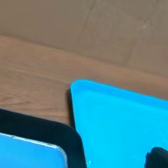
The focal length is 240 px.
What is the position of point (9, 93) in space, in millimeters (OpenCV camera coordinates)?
(-126, 17, 393)

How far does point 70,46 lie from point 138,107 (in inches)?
9.36

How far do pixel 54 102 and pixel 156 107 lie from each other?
0.766ft

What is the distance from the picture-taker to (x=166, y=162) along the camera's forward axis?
3.63 inches

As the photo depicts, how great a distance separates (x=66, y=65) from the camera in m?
0.56

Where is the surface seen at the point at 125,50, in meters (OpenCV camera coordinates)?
(0.106, -0.089, 0.675)

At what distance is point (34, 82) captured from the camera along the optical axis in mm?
453

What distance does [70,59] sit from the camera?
1.970 ft

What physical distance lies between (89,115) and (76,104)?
0.03 m

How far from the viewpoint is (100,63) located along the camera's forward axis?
25.36 inches

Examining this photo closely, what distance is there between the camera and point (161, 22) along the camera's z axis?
0.65m

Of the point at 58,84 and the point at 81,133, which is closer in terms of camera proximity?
the point at 81,133

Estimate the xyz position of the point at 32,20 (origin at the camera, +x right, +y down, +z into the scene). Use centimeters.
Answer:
(-12.7, -15.9, 58.4)

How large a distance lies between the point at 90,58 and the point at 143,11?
0.17 m

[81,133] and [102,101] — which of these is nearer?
[81,133]

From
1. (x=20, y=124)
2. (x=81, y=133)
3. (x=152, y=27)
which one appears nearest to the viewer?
(x=20, y=124)

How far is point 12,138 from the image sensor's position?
30.7 centimetres

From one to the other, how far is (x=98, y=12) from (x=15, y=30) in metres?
0.21

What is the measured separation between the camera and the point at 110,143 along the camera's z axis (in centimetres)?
39.0

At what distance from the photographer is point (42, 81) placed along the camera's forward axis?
467mm

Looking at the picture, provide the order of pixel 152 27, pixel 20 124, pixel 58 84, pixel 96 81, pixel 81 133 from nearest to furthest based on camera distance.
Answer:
1. pixel 20 124
2. pixel 81 133
3. pixel 58 84
4. pixel 96 81
5. pixel 152 27

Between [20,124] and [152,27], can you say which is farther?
[152,27]

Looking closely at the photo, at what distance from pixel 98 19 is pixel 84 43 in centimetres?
7.1
